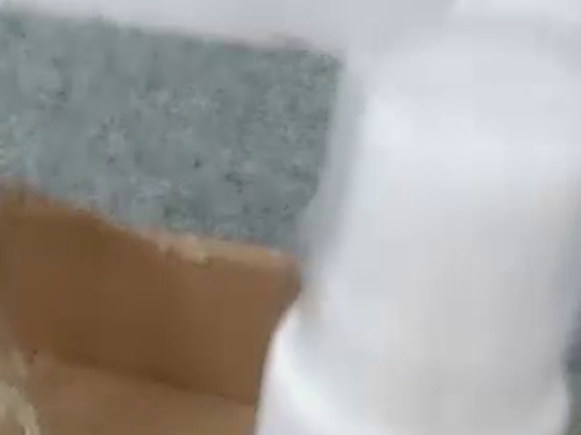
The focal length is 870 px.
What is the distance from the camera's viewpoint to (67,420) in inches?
8.48

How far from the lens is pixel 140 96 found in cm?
30.3

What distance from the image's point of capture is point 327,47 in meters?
0.332

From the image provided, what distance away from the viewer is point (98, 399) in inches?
8.64

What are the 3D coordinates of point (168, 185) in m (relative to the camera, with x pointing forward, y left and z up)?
(0.274, 0.038, 0.010)

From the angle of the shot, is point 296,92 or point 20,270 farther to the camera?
point 296,92

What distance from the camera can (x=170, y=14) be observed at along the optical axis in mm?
328

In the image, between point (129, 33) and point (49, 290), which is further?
point (129, 33)

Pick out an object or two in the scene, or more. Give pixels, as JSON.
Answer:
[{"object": "tilted bottle", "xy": [410, 420]}]

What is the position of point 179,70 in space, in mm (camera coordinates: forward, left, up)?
(316, 39, 52)

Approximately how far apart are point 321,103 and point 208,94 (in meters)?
0.039

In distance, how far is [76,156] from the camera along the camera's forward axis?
0.915ft

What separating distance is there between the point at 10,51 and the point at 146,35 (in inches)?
1.91

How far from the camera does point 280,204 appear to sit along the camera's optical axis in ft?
0.901

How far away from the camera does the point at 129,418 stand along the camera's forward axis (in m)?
0.216

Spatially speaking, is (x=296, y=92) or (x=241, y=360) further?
(x=296, y=92)

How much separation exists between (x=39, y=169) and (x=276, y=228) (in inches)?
3.00

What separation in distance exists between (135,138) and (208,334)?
10.2 centimetres
